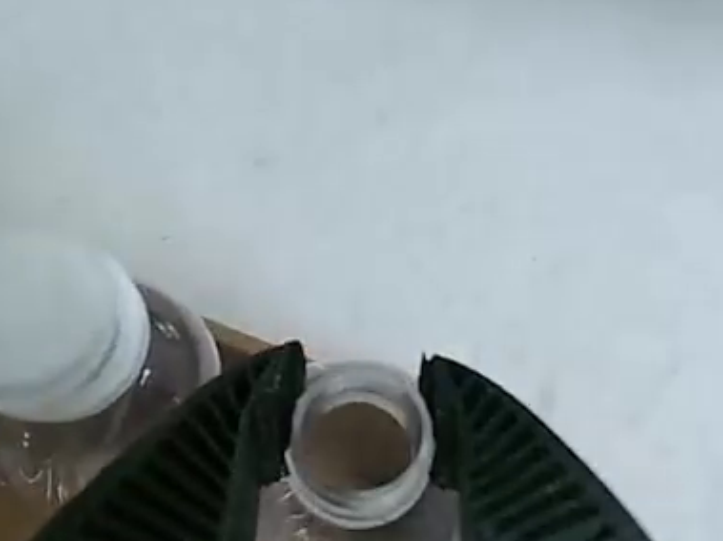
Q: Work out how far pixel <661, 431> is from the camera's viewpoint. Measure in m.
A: About 0.245 meters.
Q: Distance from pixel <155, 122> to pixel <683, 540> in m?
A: About 0.197 meters.
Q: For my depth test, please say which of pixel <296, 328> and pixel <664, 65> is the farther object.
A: Pixel <664, 65>.
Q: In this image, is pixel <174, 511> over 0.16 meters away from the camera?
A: No.
